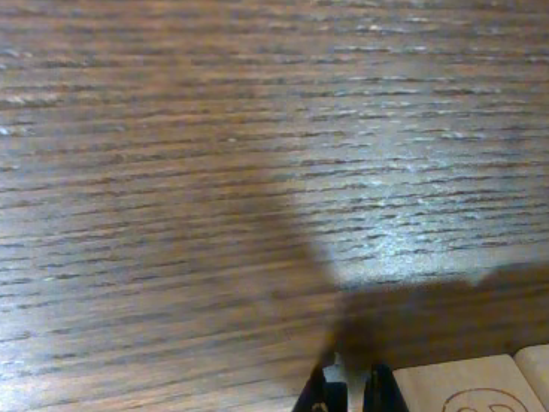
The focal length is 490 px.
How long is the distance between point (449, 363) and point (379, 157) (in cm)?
5.3

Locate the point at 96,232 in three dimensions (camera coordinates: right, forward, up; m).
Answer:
(-0.023, 0.067, -0.004)

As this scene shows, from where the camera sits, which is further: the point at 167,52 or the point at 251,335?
the point at 251,335

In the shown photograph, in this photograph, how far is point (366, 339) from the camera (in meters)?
0.090

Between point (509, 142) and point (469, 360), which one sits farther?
point (469, 360)

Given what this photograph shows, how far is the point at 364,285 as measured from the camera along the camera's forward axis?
81 millimetres

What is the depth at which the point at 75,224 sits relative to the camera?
0.066 meters

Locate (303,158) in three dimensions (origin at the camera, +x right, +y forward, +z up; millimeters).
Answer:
(4, 66, 6)

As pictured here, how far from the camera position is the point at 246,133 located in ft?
0.205

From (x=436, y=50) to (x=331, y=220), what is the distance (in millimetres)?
28

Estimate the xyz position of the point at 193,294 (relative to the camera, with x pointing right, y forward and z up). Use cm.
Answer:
(-1.2, 7.6, -1.4)

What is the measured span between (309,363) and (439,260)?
0.032m

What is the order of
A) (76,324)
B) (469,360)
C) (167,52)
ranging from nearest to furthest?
(167,52) < (76,324) < (469,360)

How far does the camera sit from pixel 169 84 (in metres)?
0.058

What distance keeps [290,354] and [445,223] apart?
1.46 inches

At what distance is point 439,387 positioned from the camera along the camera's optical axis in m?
0.090

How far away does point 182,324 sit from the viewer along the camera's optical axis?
0.080 meters

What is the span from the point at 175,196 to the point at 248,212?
0.033ft

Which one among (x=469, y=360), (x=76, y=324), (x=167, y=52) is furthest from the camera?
(x=469, y=360)

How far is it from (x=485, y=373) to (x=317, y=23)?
0.251 ft

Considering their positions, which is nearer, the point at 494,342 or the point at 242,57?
the point at 242,57

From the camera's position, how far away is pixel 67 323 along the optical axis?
7.6 centimetres

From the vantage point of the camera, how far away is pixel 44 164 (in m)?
0.061
